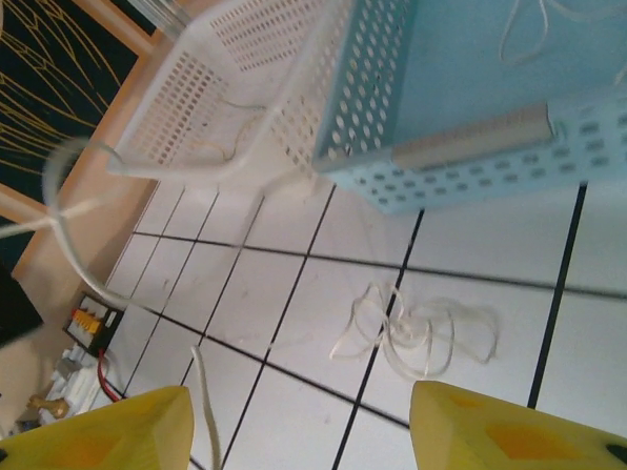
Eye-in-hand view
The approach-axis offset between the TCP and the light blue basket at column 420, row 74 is 34cm.
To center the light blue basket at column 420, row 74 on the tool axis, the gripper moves 11cm to the right and 5cm up.
